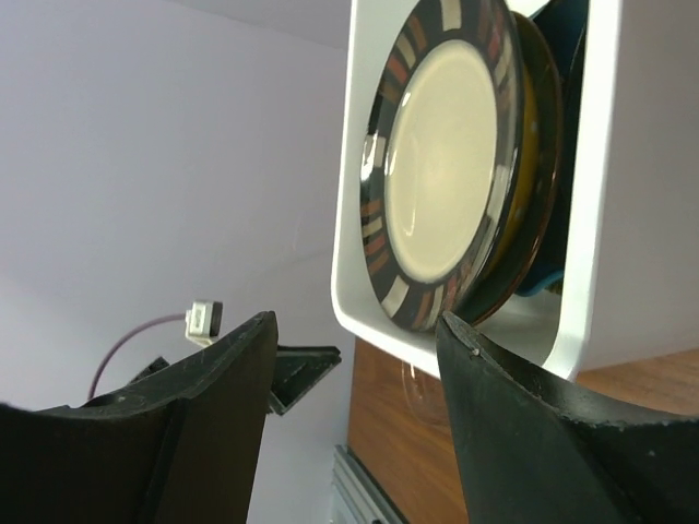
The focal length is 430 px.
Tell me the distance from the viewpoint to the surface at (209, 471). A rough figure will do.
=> About 3 in.
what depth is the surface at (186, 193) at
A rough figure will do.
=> About 27 in.
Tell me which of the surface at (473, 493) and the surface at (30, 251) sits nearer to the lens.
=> The surface at (473, 493).
